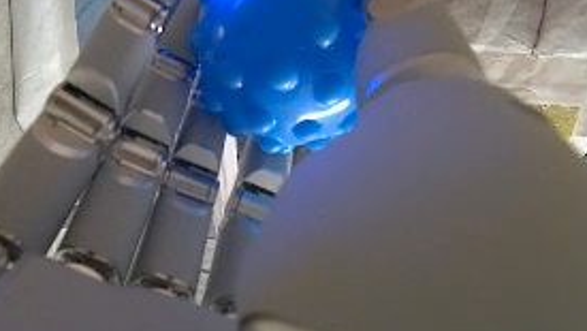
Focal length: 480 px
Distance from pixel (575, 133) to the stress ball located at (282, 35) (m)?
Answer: 0.735 metres
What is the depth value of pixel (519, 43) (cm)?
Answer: 71.6 centimetres
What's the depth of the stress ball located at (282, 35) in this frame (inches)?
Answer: 4.7 inches
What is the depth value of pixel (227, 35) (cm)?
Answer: 12.2 centimetres
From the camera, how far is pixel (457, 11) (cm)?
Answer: 72.1 centimetres
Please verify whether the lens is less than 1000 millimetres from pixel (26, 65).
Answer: yes
